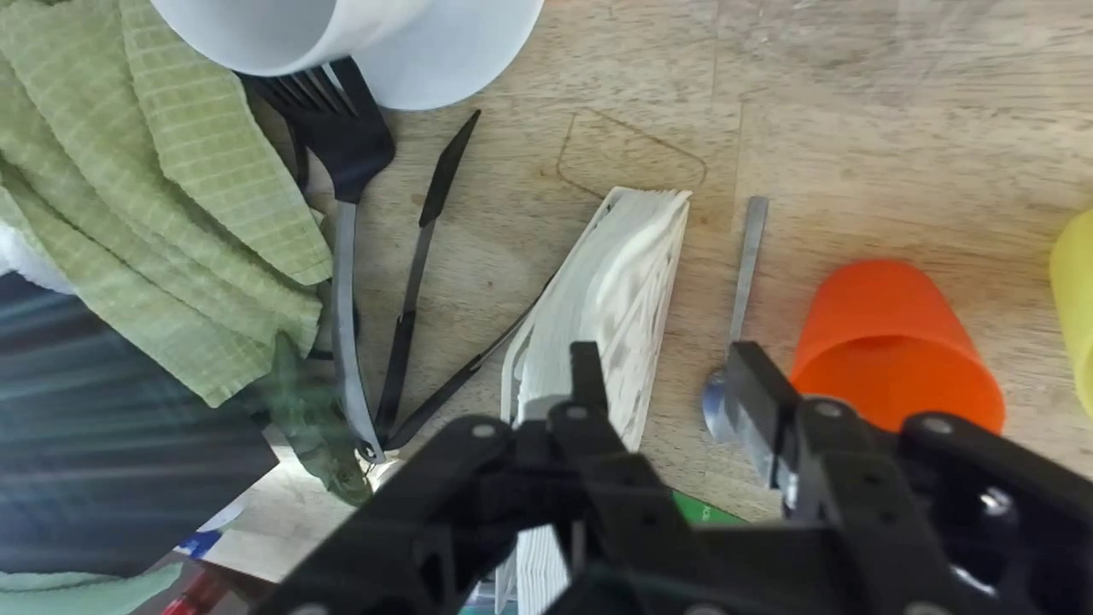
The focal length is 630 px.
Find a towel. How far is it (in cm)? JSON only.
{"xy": [149, 195], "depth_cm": 37.1}
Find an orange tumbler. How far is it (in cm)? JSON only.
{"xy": [885, 357], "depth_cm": 31.5}
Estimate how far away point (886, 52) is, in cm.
25.7
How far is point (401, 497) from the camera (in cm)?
10.0
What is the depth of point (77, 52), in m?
0.345
